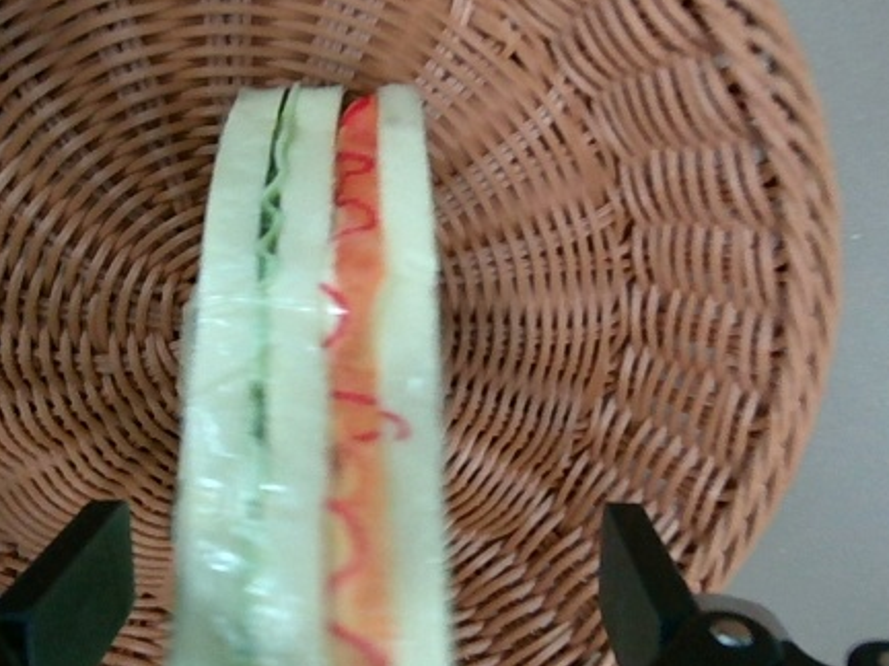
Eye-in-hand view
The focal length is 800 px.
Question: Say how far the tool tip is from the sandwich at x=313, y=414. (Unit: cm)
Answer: Approx. 2.6 cm.

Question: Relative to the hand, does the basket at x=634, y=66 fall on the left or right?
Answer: Right.

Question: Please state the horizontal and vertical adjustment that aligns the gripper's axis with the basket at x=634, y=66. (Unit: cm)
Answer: Right 6.2 cm, up 9.3 cm.

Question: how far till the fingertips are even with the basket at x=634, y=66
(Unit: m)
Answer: Approx. 0.047 m.

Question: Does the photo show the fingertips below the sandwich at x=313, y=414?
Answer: Yes.

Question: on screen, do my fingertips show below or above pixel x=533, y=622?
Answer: Above.

